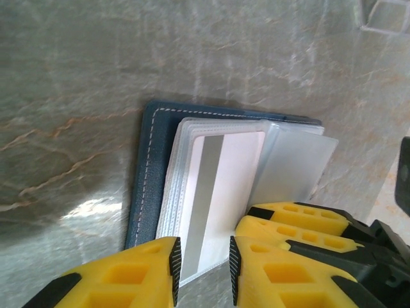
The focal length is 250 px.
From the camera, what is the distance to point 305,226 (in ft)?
0.536

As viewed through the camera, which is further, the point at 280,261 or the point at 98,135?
the point at 98,135

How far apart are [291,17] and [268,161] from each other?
87mm

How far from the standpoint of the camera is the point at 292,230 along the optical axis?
14.1cm

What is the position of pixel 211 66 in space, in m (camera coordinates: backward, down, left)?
(-0.117, -0.041, -0.005)

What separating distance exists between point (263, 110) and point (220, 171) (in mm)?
52

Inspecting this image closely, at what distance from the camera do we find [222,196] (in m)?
0.141

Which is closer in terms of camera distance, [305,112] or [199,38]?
[199,38]

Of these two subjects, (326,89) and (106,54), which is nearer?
(106,54)

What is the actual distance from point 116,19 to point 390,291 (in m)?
0.160

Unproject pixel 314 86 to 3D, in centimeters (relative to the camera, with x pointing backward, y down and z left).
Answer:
(-18.8, -5.1, -8.5)

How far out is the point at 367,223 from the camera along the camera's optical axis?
1.889ft

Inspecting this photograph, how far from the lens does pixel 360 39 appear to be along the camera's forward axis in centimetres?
21.4

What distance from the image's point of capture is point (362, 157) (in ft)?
1.143

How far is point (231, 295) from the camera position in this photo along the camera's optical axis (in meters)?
0.219

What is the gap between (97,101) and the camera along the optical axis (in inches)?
3.47

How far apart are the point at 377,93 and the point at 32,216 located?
350 millimetres
